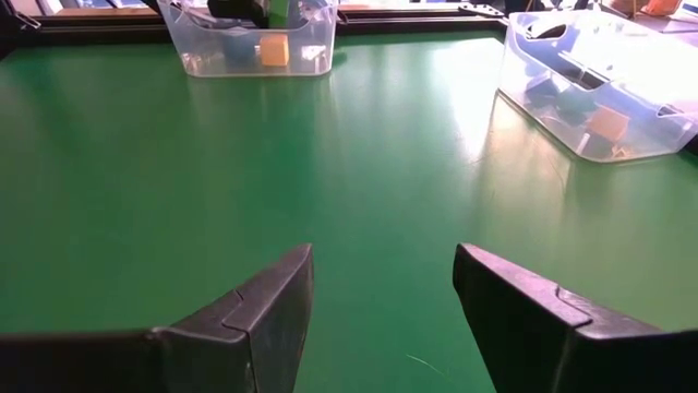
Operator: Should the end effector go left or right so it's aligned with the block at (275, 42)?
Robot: To grasp the block at (275, 42), the jaws have to slide left.
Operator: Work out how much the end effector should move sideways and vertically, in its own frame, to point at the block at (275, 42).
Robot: In the gripper frame, pointing the fingers straight at the block at (275, 42) calls for a shift of 4.3 inches to the left and 3.2 inches up.
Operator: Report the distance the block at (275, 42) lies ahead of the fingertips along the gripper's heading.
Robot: Along the gripper's pointing direction, the block at (275, 42) lies ahead of the fingertips by 14.3 inches.
